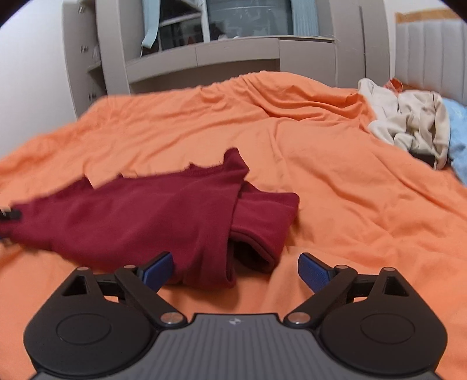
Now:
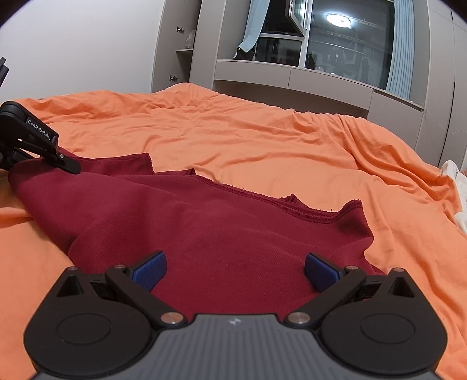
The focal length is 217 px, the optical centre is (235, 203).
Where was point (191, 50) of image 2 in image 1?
[100, 63]
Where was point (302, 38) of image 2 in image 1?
[200, 14]
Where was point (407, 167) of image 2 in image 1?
[314, 99]
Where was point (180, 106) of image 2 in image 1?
[104, 122]
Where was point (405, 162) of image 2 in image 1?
[312, 95]
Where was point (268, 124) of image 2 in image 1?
[181, 108]
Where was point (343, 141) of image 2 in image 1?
[249, 97]
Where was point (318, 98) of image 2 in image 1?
[229, 63]
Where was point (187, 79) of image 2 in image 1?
[105, 92]
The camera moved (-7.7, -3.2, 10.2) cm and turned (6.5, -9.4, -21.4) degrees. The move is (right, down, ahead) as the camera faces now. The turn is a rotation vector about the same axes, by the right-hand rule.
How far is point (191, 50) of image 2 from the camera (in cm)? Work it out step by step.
Same point in image 1: (100, 63)
Lens distortion: too large to triangulate
Depth by eye ≈ 178.5 cm
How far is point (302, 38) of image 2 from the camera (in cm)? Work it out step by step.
Same point in image 1: (200, 14)
Lens distortion: too large to triangulate
Depth by eye ≈ 181.6 cm
